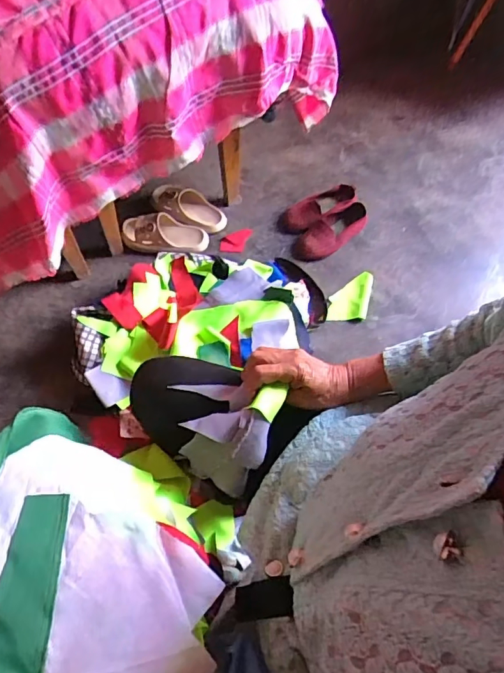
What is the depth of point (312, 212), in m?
1.263
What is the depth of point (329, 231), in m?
1.214
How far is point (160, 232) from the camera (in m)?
1.196
